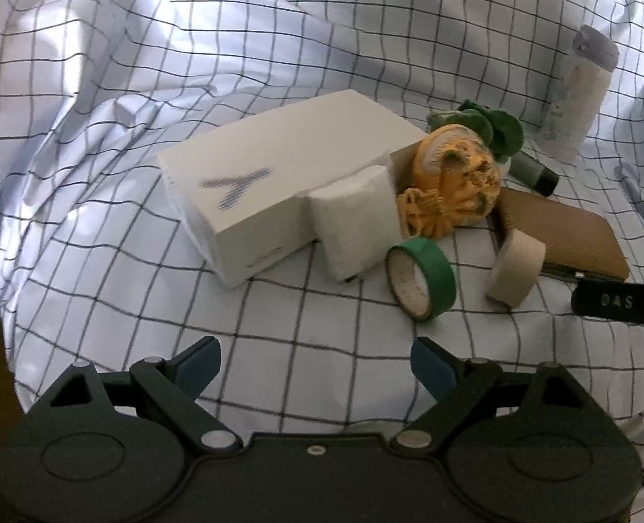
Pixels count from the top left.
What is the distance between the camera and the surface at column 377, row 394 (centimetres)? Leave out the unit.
16.2
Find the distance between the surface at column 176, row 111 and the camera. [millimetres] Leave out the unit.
313
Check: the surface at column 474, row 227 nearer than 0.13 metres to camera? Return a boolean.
False
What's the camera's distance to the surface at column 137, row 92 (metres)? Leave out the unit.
0.289
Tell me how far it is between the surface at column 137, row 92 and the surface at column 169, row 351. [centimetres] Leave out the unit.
28.6
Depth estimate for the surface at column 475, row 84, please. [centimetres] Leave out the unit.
35.5
